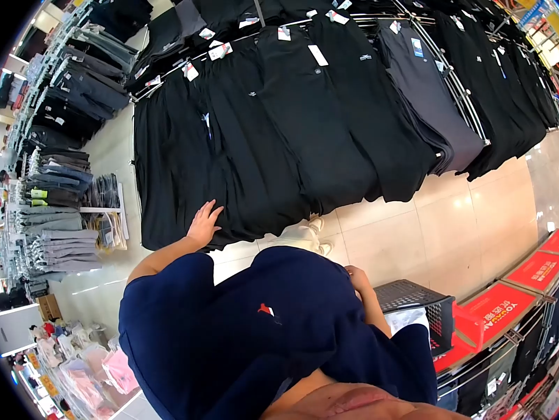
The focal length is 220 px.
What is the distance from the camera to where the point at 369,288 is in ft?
1.96

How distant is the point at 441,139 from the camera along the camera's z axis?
610mm

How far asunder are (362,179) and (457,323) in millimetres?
939

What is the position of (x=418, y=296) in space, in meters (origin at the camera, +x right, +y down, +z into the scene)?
(0.757, 0.484, 0.938)

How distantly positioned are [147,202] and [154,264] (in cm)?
49.5

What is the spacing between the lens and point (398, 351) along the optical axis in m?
0.25

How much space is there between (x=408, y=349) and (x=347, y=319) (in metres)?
0.12

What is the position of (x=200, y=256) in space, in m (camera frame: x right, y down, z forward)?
(-0.132, 0.076, 0.336)

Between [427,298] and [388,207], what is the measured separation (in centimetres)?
71.5

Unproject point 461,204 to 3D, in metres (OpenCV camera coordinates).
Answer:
(1.446, -0.043, 1.260)

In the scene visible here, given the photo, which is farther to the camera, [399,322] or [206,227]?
[399,322]

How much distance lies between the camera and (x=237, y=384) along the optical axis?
140 millimetres

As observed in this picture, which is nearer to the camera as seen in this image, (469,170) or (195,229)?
(195,229)

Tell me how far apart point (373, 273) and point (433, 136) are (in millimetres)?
1119

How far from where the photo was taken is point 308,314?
290mm

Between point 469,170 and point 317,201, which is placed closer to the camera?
point 317,201

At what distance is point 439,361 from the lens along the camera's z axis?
0.77 m

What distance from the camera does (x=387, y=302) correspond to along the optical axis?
1027 millimetres

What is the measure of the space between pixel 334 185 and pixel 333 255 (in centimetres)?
91.9

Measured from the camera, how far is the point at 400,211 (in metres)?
1.37

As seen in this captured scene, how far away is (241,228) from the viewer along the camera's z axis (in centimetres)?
69.1
